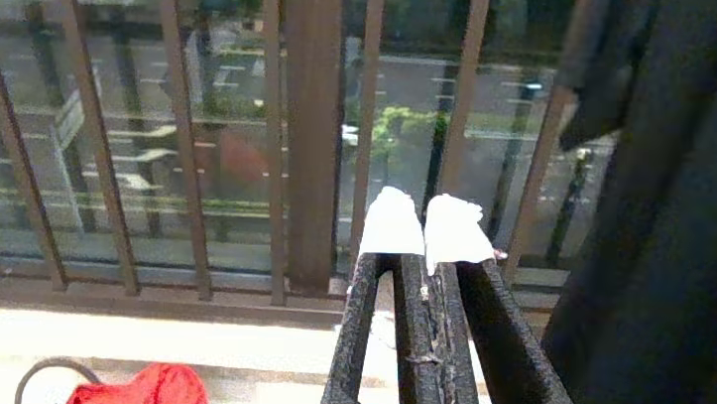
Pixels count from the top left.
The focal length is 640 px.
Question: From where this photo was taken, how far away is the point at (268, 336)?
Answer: 1138 mm.

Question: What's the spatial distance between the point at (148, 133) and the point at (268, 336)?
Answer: 408 mm.

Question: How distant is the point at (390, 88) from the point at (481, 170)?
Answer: 195 mm.

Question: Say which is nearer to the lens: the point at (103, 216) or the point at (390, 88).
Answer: The point at (390, 88).

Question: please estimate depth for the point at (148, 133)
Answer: 989 mm.

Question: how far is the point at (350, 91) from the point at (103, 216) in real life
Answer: 505 mm.

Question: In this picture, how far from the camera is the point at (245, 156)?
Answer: 1006 mm.

